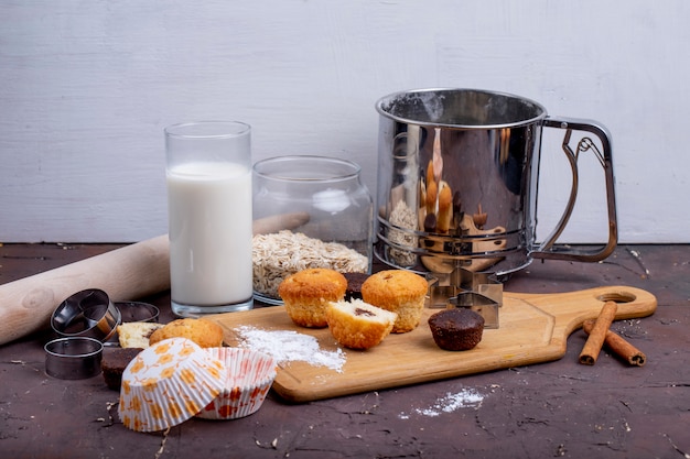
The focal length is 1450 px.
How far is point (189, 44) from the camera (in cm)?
117.4
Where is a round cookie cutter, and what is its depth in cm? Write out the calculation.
Position in the image: (86, 316)
Endpoints: (51, 318), (119, 314)
Apparent size = sqrt((119 - 51)^2 + (318 - 314)^2) = 68 px
Physical size ≈ 4.8 cm
Distance = focal length * physical size / apparent size = 1450 * 4.8 / 68 = 102.4 cm
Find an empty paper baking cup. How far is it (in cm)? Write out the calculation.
Position in the image: (169, 384)
Endpoints: (119, 414), (216, 358)
Apparent size = sqrt((216 - 119)^2 + (414 - 358)^2) = 112 px
Physical size ≈ 6.8 cm
Distance = focal length * physical size / apparent size = 1450 * 6.8 / 112 = 88.0 cm
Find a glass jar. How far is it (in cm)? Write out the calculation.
Position in the image: (309, 219)
Endpoints: (256, 297), (347, 161)
Apparent size = sqrt((347 - 256)^2 + (297 - 161)^2) = 164 px
Physical size ≈ 12.5 cm
Distance = focal length * physical size / apparent size = 1450 * 12.5 / 164 = 110.5 cm
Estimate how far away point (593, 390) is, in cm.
95.0
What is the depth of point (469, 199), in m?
1.083
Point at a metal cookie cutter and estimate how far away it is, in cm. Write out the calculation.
Position in the image: (466, 293)
Endpoints: (429, 284), (502, 302)
Apparent size = sqrt((502 - 429)^2 + (302 - 284)^2) = 75 px
Physical size ≈ 5.5 cm
Distance = focal length * physical size / apparent size = 1450 * 5.5 / 75 = 106.3 cm
